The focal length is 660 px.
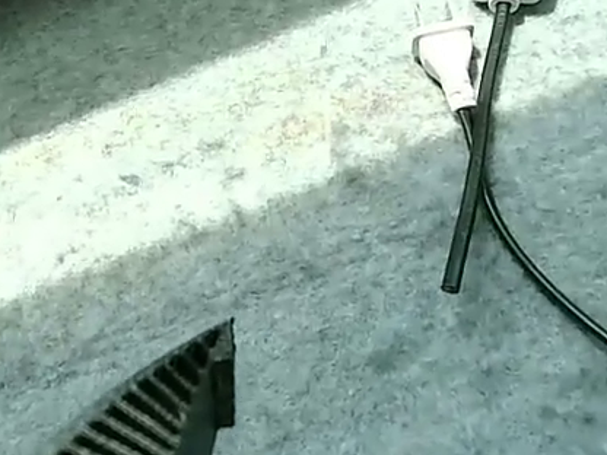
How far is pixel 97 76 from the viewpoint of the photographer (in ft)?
0.97

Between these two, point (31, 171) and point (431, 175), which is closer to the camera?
point (431, 175)

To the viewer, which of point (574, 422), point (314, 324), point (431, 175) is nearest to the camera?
point (574, 422)

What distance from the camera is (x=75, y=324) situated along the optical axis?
231mm

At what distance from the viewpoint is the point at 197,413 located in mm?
105

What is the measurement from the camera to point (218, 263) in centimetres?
23.4

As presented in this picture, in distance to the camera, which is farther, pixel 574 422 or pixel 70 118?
pixel 70 118

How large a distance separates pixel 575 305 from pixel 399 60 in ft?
0.39

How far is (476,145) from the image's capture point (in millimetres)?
234

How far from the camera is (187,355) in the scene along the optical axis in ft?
0.37

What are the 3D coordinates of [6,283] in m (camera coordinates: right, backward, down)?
(-0.113, -0.244, 0.021)

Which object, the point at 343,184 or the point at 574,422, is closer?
the point at 574,422

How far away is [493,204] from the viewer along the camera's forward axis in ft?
0.74

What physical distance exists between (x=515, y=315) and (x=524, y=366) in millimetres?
16

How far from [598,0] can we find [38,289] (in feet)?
0.80

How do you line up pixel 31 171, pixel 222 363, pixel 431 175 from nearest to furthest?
pixel 222 363 < pixel 431 175 < pixel 31 171

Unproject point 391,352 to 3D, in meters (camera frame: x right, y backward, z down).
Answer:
(0.028, -0.208, 0.039)

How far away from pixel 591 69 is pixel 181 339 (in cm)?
17.8

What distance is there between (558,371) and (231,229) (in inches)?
4.62

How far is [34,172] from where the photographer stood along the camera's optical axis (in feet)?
0.89

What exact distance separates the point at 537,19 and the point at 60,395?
0.748 feet

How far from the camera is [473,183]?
224mm

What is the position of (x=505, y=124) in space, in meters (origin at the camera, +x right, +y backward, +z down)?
(0.073, -0.245, -0.037)
